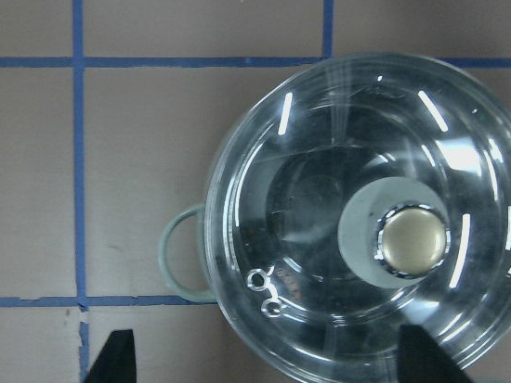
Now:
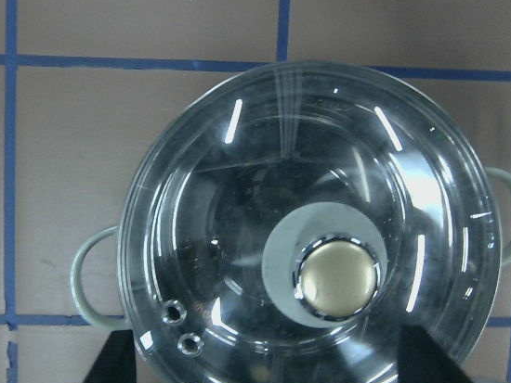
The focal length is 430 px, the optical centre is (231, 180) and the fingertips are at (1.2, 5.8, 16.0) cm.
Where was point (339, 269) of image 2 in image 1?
[414, 232]
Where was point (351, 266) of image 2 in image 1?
[425, 229]
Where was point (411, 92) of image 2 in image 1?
[462, 77]
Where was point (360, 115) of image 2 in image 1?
[410, 101]
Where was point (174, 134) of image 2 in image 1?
[248, 124]
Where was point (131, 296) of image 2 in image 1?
[216, 267]
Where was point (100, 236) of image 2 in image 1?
[183, 217]
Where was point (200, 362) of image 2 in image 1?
[276, 327]
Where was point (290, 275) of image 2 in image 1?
[368, 241]
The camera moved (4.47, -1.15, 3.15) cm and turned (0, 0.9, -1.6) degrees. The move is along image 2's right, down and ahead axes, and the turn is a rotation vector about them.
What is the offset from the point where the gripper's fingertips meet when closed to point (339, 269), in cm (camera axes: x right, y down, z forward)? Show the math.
In image 1: (414, 232)
Lens distortion: small
Without the rotation = (414, 232) rotated by (0, -0.9, 1.6) degrees = (405, 237)
Shift in x = 405 - 339 = 66 px
Pixels from centre = 405 - 231 = 174 px
Depth = (focal length * move right - pixels from centre * move ahead) / shift = (430 * 4.47 - 174 * 3.15) / 66 = (1922.1 - 548.1) / 66 = 1374 / 66 = 20.8 cm
Right of the camera = (x - centre x) * depth / focal length = (339 - 231) * 20.8 / 430 = 5.2 cm
Down from the camera = (y - centre y) * depth / focal length = (269 - 180) * 20.8 / 430 = 4.3 cm
Offset = (right, down, depth) - fingertips = (5.2, 4.3, 20.8) - (1.2, 5.8, 16.0) = (4.0, -1.5, 4.8) cm
Between the fingers? no
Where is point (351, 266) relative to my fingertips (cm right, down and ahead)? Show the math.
In image 1: (425, 229)
Lens distortion: small
Without the rotation = (425, 229) rotated by (0, -0.9, 1.6) degrees = (415, 234)
Shift in x = 415 - 351 = 64 px
Pixels from centre = 415 - 231 = 184 px
Depth = (focal length * move right - pixels from centre * move ahead) / shift = (430 * 4.47 - 184 * 3.15) / 64 = (1922.1 - 579.6) / 64 = 1342.5 / 64 = 21.0 cm
Right of the camera = (x - centre x) * depth / focal length = (351 - 231) * 21.0 / 430 = 5.9 cm
Down from the camera = (y - centre y) * depth / focal length = (266 - 180) * 21.0 / 430 = 4.2 cm
Offset = (right, down, depth) - fingertips = (5.9, 4.2, 21.0) - (1.2, 5.8, 16.0) = (4.7, -1.6, 5.0) cm
Between the fingers? no
